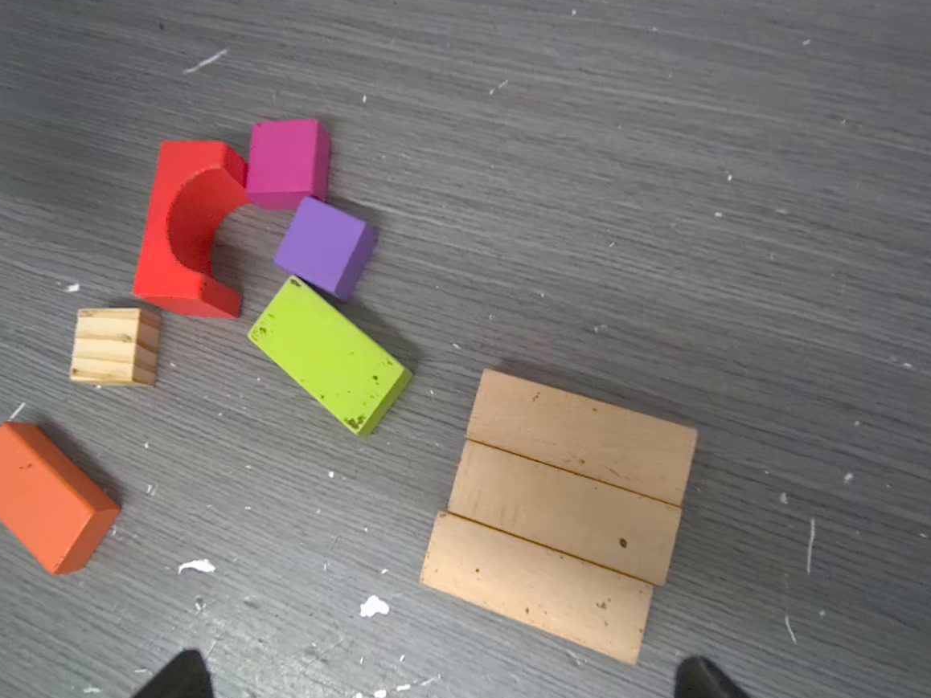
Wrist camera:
<question>If the photo is rotated 90 degrees clockwise, which ends up farther right: the lime-green wooden block at (323, 351) or the orange block at (28, 481)?</question>
<answer>the lime-green wooden block</answer>
<question>Would a coin placed midway between the lime-green wooden block at (323, 351) and the orange block at (28, 481) be on the right of the orange block at (28, 481) in the photo?</question>
<answer>yes</answer>
<question>Would a gripper nudging the lime-green wooden block at (323, 351) straight to the image's vertical midline push it left or right?</question>
<answer>right</answer>
<question>Suppose a robot must pull the orange block at (28, 481), not push it, so it lines up with the image centre. Which side of the orange block at (28, 481) should the gripper hold, left or right?</question>
<answer>right</answer>
